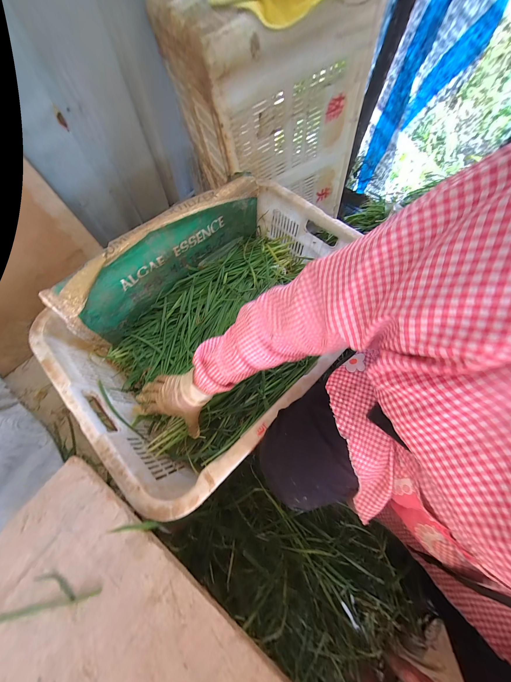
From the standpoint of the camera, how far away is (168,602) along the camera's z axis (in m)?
0.261

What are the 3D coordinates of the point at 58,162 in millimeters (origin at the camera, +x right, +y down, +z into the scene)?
(-559, -504, 625)

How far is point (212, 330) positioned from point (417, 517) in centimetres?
50.1

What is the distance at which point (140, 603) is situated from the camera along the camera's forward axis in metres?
0.259

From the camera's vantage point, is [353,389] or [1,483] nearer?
[353,389]

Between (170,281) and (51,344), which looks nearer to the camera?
(51,344)

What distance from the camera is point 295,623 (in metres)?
0.433

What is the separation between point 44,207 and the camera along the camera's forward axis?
2.045ft

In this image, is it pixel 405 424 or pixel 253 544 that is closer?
pixel 405 424

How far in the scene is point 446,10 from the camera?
487mm

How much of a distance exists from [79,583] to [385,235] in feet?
1.613

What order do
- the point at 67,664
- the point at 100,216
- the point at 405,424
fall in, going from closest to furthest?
the point at 405,424 → the point at 67,664 → the point at 100,216

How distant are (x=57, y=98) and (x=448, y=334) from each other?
0.976 meters

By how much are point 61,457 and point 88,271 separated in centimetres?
58.6

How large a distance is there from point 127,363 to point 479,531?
64.9cm

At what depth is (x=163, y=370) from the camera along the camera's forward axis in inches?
21.48

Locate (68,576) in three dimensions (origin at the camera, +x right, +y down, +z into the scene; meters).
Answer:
(-0.227, 0.285, 0.268)

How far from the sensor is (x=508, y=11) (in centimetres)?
45.6

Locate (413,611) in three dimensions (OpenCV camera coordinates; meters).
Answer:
(0.350, 0.598, 0.487)

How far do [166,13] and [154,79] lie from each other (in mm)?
249

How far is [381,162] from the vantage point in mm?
787

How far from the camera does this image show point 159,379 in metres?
0.455

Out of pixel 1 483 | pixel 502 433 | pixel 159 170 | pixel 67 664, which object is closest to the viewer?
pixel 502 433
